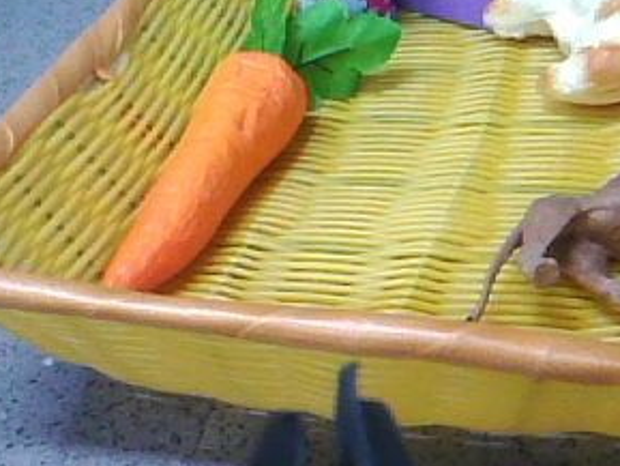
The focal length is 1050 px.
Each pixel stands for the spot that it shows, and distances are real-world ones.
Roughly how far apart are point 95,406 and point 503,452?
129 mm

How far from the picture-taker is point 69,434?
0.331m

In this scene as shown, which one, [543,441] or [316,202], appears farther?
[316,202]

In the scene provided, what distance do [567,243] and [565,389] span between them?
9.3 centimetres

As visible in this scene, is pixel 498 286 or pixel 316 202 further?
pixel 316 202

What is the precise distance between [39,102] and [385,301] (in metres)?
0.140

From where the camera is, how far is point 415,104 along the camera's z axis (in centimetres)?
46.0

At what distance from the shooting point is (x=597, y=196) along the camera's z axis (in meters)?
0.345

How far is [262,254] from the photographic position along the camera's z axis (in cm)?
37.9

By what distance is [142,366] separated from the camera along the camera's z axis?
30.4cm

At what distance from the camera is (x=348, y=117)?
455 mm

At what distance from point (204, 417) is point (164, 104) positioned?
0.150 metres

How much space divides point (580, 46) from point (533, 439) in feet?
0.615

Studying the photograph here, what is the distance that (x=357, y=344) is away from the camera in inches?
9.99

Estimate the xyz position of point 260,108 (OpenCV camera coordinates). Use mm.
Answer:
(-19, -48, 402)

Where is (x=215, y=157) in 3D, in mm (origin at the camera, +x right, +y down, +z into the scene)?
(-34, -27, 382)

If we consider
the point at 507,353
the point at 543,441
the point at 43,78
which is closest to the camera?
the point at 507,353

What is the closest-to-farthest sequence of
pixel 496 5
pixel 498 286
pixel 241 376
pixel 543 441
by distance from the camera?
pixel 241 376
pixel 543 441
pixel 498 286
pixel 496 5

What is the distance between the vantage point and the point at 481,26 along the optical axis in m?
0.498

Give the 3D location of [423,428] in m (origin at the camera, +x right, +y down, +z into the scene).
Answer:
(0.035, 0.059, 0.323)

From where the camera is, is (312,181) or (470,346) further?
(312,181)

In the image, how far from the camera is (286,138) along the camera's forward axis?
0.417 meters
